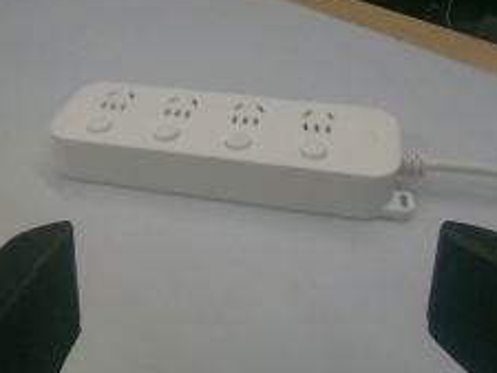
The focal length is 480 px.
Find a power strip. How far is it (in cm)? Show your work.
Position in the image: (277, 153)
Endpoints: (51, 131), (398, 166)
Size in the image = sqrt((398 - 51)^2 + (166 - 131)^2) = 349 px
Actual size ≈ 19.6 cm
Distance = focal length * actual size / size in the image = 480 * 19.6 / 349 = 27.0 cm
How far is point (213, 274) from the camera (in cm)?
24.4
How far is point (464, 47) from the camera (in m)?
0.45
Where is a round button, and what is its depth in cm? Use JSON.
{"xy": [237, 142], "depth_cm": 26.7}
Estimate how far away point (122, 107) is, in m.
0.30
